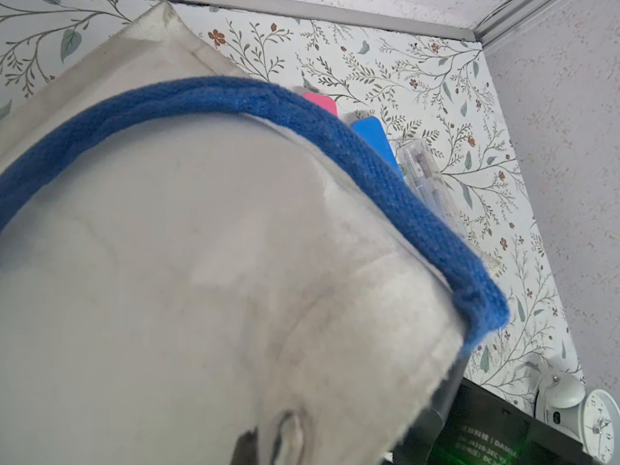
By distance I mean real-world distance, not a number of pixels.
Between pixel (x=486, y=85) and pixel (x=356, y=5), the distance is 10 in.
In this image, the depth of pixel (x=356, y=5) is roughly 22 in.
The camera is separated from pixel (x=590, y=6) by 25 in.
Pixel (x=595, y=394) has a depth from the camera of 23 in.
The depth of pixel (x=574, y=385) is 22 in.
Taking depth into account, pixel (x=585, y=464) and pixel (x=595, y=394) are 19 in apart.
